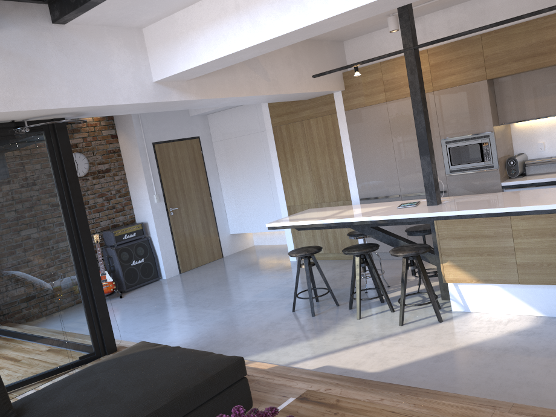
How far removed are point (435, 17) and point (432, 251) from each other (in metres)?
2.78

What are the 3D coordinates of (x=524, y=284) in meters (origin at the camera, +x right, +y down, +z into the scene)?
(1.93, 0.59, 4.20)

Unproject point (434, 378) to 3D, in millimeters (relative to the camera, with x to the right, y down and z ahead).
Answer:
(1034, 1127, 3552)

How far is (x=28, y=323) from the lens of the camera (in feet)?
14.1

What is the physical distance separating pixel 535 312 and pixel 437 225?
1011mm

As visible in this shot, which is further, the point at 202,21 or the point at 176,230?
the point at 176,230

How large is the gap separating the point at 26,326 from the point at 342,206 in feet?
11.1

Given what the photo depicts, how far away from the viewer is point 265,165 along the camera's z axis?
28.4 ft

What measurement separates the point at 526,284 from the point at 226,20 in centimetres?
304

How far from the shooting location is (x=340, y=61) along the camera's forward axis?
6.82m

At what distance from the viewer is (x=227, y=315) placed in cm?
582

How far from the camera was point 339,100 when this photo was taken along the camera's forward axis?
693 centimetres

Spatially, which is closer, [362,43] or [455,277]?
[455,277]

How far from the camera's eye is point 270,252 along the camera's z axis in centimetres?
900

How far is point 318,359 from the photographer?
421 centimetres

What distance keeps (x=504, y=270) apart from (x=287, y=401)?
2177mm

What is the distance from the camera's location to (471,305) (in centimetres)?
461

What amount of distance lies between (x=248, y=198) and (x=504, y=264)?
17.5 feet

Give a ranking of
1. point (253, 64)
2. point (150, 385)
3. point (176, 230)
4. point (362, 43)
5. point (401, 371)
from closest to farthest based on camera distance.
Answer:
point (150, 385) < point (401, 371) < point (253, 64) < point (362, 43) < point (176, 230)

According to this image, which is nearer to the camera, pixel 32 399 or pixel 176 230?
pixel 32 399

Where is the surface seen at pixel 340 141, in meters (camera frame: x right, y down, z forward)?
(0.82, -0.88, 7.05)

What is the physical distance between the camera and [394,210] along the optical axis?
16.6 ft

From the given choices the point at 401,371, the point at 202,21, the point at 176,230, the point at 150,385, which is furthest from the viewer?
the point at 176,230
